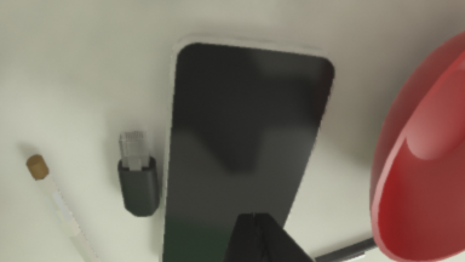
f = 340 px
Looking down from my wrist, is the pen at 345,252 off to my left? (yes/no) no
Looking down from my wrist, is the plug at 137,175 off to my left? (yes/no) yes
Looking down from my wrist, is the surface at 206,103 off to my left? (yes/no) yes
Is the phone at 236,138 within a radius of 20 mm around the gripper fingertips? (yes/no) no
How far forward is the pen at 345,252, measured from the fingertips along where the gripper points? 21 mm
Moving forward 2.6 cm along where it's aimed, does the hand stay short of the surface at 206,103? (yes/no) no
